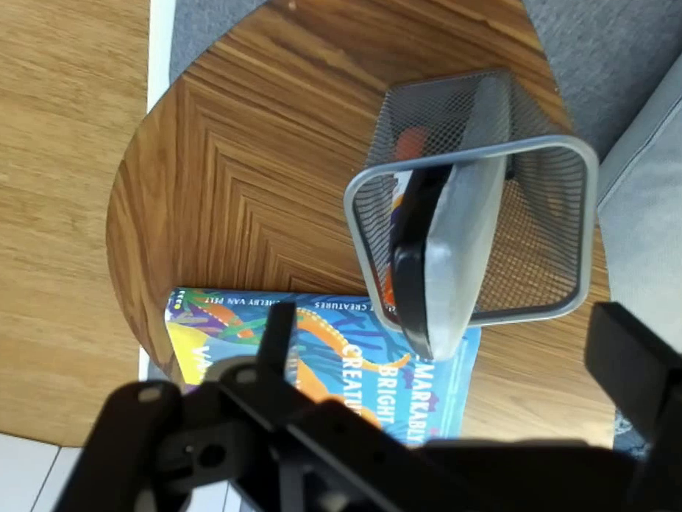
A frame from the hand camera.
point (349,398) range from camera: 43.4 centimetres.
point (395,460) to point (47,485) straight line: 237.8 centimetres.
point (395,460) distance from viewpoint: 8.2 centimetres.
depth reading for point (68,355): 180.9 centimetres.
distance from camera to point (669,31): 70.7 centimetres.
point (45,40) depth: 115.6 centimetres.
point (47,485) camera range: 201.8 centimetres.
